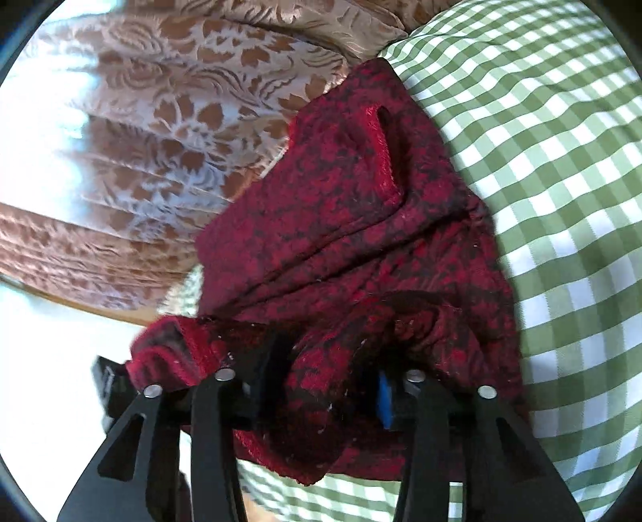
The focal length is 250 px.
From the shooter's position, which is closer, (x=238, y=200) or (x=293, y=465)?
(x=293, y=465)

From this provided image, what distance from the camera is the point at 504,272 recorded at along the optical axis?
106mm

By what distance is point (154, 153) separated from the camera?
13.77 inches

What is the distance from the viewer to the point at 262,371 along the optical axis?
8.2 cm

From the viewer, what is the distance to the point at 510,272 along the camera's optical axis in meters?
0.103

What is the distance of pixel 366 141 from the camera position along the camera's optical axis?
151mm

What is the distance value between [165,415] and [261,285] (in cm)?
18.3

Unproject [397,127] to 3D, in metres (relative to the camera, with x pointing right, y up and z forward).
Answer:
(0.054, 0.100, 0.150)

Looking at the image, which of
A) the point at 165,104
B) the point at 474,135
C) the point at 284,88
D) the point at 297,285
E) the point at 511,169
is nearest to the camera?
the point at 511,169

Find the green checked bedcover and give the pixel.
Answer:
(542,181)

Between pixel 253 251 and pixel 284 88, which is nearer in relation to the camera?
pixel 253 251

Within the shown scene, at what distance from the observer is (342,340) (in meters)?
0.086

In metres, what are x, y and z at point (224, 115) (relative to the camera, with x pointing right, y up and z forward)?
(-0.156, 0.246, 0.322)

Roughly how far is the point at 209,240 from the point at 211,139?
0.190m

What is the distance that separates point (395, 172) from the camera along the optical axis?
5.27 inches

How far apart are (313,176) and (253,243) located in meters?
0.098

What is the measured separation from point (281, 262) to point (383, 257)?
0.301ft

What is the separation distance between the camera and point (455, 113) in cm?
14.5

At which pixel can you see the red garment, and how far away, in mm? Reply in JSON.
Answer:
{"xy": [345, 225], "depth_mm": 161}
